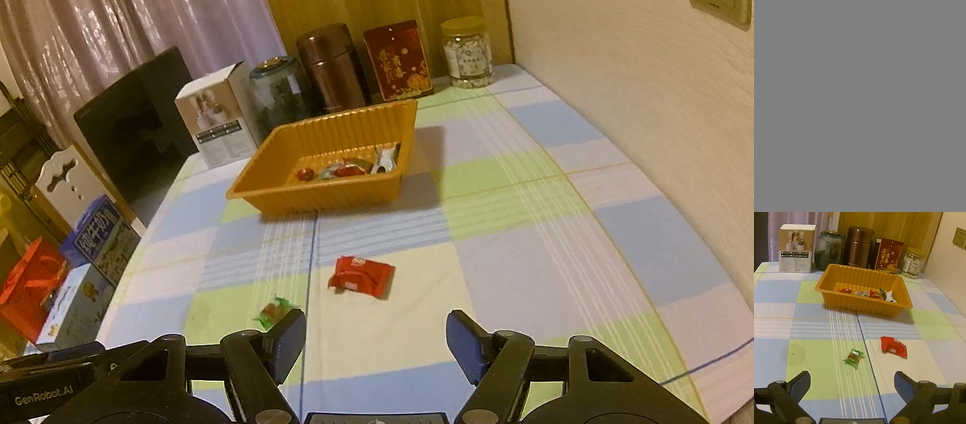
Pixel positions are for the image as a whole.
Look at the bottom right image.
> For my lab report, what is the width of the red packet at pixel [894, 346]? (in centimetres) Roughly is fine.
3
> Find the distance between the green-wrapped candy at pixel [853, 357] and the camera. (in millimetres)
350
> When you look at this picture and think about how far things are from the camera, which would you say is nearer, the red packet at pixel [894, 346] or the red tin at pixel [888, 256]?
red packet
